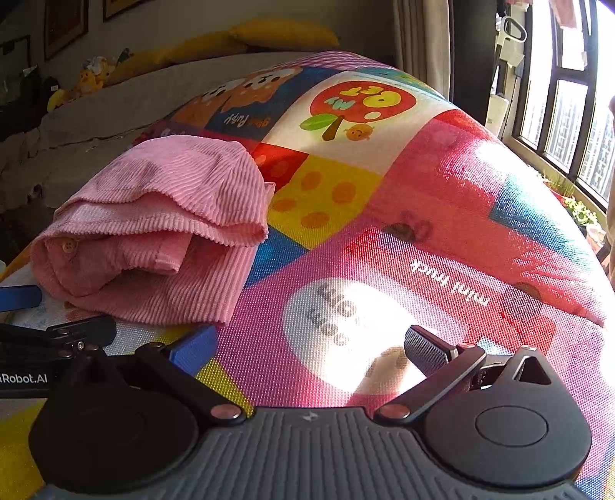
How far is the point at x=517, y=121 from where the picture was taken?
Roughly 254.4 cm from the viewpoint.
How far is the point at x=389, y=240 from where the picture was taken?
Roughly 21.3 cm from the viewpoint.
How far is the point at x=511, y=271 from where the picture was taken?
Roughly 16.3 cm from the viewpoint.
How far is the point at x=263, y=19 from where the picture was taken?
Roughly 83.4 cm from the viewpoint.
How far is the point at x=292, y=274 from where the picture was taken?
Roughly 19.9 cm from the viewpoint.
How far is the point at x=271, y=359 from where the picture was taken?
Roughly 14.5 cm from the viewpoint.
